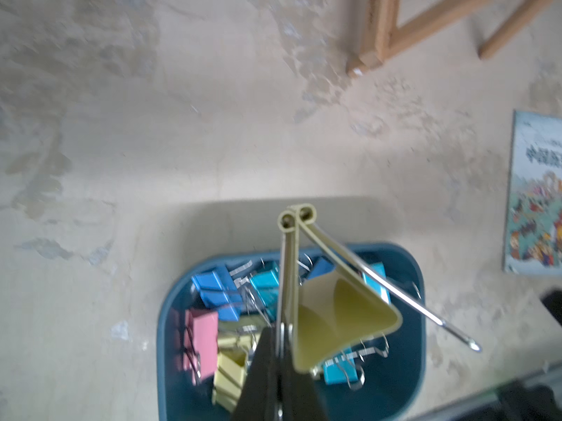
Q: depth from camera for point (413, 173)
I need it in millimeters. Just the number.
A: 305
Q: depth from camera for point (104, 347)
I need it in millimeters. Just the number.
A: 218
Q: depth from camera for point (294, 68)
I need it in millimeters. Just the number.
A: 256
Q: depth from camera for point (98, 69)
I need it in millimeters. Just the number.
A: 208
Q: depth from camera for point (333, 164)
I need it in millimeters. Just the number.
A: 273
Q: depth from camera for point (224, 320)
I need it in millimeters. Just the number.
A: 232
